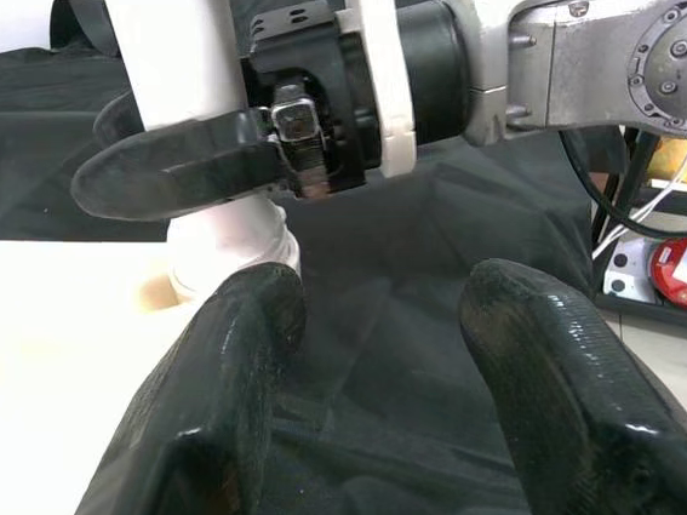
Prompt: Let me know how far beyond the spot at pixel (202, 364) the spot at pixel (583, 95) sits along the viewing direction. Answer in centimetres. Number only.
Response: 9.6

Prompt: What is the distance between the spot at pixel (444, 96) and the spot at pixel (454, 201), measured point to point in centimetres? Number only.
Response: 17.7

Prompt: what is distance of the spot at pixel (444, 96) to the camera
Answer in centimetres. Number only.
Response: 15.7

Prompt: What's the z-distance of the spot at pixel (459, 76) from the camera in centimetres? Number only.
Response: 15.6

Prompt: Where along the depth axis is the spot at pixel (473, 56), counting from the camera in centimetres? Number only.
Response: 15.2

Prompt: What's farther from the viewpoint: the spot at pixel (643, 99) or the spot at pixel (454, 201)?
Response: spot at pixel (454, 201)

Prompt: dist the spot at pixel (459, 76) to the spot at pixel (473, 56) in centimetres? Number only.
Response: 0.7

